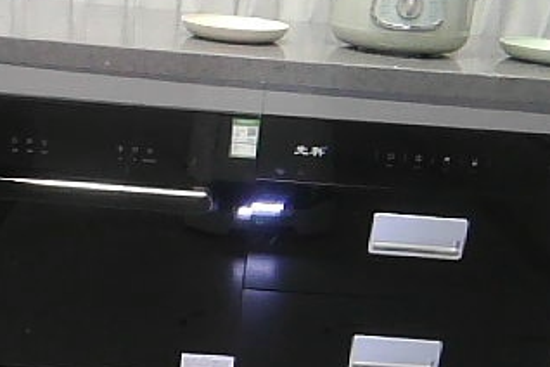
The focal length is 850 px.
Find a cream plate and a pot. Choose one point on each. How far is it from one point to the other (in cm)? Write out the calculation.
Cream plate: pixel (274, 30), depth ~ 148.4 cm
Pot: pixel (396, 12), depth ~ 143.1 cm
Gap across the image ~ 20.0 cm
Depth gap = 148.4 - 143.1 = 5.3 cm
Total distance = sqrt(gap across the image**2 + depth gap**2) = sqrt(20.0**2 + 5.3**2) = 20.7 cm
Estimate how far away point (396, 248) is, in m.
1.497
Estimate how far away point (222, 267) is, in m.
1.513
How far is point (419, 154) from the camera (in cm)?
142.7
